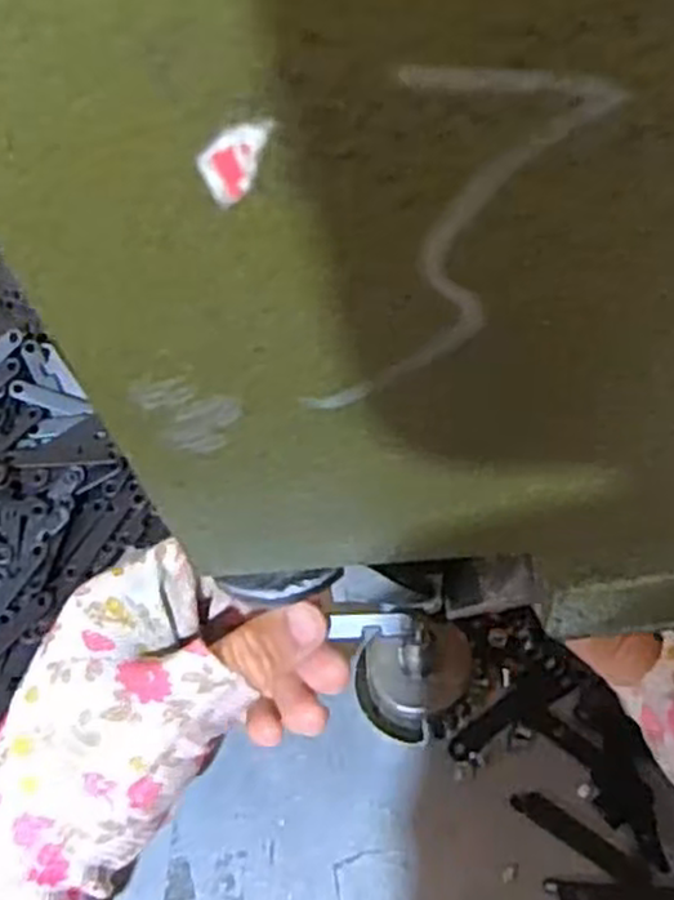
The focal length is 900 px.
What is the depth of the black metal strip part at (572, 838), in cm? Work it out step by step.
Opposite edges: (514, 795), (648, 884)
Physical size ≈ 5.8 cm
Apparent size = √((648 - 514)² + (884 - 795)²) = 161 px
Distance from the camera = focal length · physical size / apparent size = 900 · 5.8 / 161 = 32.4 cm
